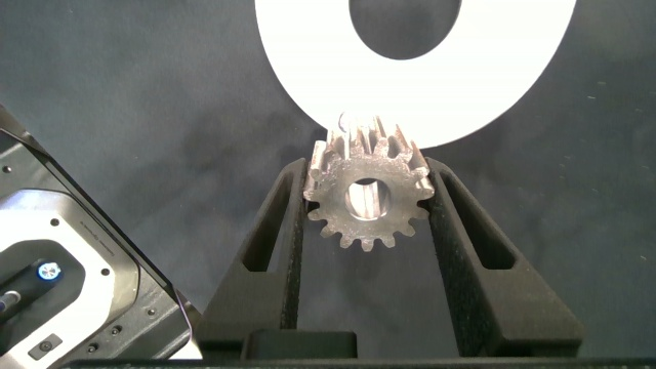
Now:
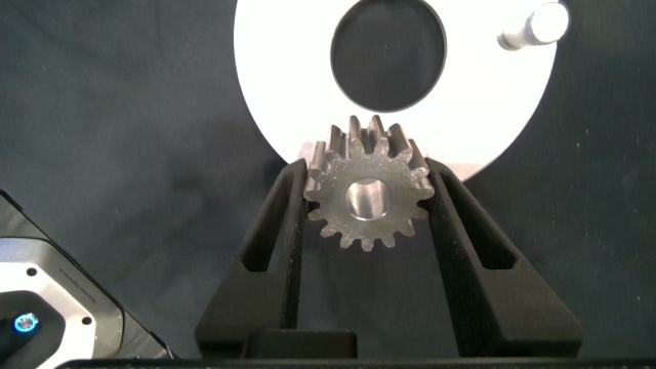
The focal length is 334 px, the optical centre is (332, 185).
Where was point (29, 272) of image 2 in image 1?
[52, 222]
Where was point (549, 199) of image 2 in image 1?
[559, 153]
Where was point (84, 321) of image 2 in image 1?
[103, 272]
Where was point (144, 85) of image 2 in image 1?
[166, 30]
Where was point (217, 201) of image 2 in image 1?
[233, 149]
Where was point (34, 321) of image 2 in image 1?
[57, 270]
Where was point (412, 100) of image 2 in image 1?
[424, 51]
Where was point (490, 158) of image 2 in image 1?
[502, 108]
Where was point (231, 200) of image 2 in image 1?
[246, 148]
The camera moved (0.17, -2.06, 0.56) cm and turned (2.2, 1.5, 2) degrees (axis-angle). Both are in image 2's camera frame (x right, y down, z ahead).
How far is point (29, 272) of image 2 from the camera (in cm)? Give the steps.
In image 1: (52, 222)
Lens distortion: small
Corrected for the turn = (52, 222) rotated by (-2.2, -1.5, -2) degrees = (37, 246)
Shift in y = 246 - 272 = -26 px
Pixels from centre = 246 - 185 = 61 px
Depth = (focal length * move down - pixels from centre * move ahead) / shift = (334 * (-2.06) - 61 * 0.56) / (-26) = (-688.04 - 34.16) / (-26) = -722.2 / (-26) = 27.8 cm
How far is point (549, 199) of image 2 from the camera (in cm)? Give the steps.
In image 1: (559, 153)
Lens distortion: small
Corrected for the turn = (559, 153) rotated by (-2.2, -1.5, -2) degrees = (545, 159)
Shift in y = 159 - 199 = -40 px
Pixels from centre = 159 - 185 = -26 px
Depth = (focal length * move down - pixels from centre * move ahead) / shift = (334 * (-2.06) - (-26) * 0.56) / (-40) = (-688.04 - (-14.56)) / (-40) = -673.48 / (-40) = 16.8 cm
